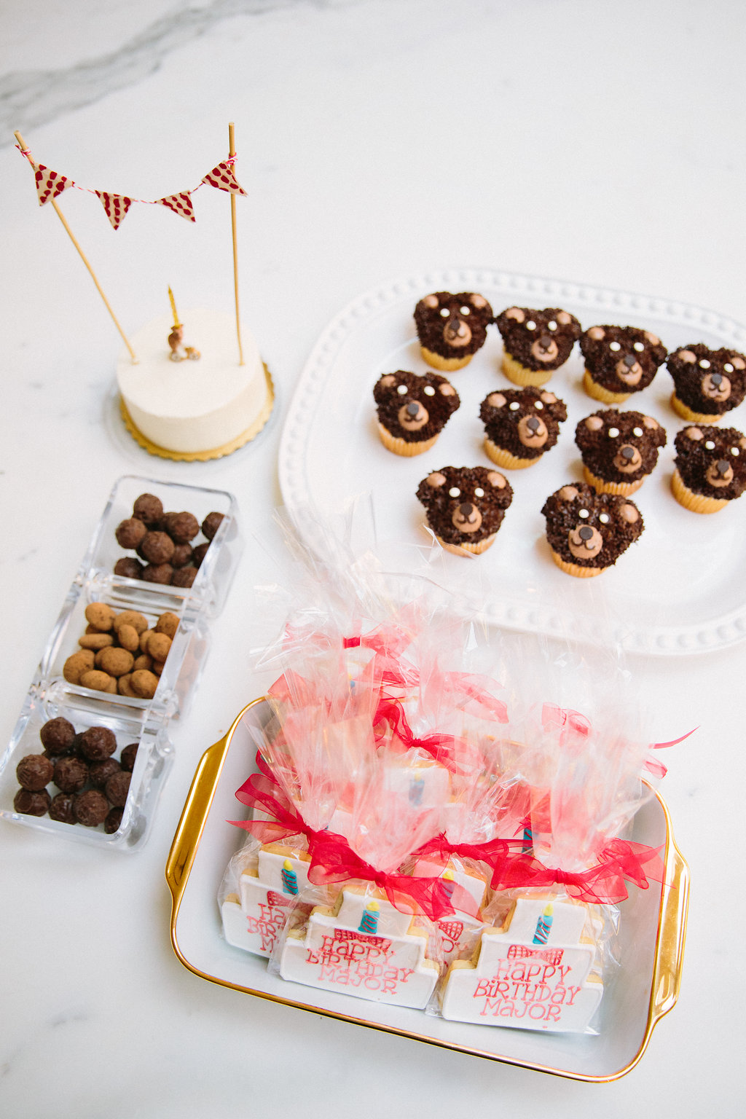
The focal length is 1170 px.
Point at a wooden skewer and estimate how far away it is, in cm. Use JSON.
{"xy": [235, 242], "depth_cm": 87.3}
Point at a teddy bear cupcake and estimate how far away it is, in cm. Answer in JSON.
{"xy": [464, 506], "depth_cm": 90.2}
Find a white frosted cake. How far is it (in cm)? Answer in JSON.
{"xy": [194, 386], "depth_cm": 94.0}
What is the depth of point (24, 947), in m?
0.817
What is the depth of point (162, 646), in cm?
85.9
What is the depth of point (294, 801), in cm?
74.2
